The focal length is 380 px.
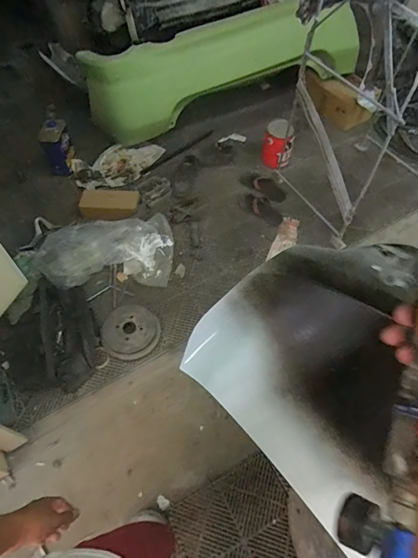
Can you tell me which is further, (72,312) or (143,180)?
(143,180)

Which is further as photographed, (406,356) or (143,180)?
(143,180)

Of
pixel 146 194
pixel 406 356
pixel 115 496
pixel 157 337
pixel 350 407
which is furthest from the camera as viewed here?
pixel 146 194

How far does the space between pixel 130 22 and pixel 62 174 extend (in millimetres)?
989

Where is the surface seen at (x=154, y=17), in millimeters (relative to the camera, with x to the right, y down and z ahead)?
(-313, -1490, 2179)

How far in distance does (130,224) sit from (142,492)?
3.778 feet

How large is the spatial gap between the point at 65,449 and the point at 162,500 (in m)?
0.393

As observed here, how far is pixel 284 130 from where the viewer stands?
79.12 inches

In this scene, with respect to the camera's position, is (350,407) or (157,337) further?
(157,337)

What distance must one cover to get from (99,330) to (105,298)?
154 mm

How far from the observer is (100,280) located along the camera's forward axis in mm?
1698

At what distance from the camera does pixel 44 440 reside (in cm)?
137.1

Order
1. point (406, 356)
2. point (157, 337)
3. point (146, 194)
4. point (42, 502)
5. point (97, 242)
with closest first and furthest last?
point (406, 356), point (42, 502), point (157, 337), point (97, 242), point (146, 194)

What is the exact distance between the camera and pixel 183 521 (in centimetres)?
129.7

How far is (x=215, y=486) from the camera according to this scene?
1.339 meters

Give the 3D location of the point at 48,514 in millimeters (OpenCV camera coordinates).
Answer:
(-267, 392, 630)

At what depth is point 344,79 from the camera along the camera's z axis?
2.216 metres

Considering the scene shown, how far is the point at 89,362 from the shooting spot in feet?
5.062

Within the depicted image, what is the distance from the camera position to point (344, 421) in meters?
0.596

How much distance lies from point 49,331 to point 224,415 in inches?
31.06

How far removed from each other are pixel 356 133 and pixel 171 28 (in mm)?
1277

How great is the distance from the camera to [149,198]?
1.972 meters

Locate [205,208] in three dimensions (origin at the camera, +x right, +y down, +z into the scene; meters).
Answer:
(-0.020, -0.363, 1.960)
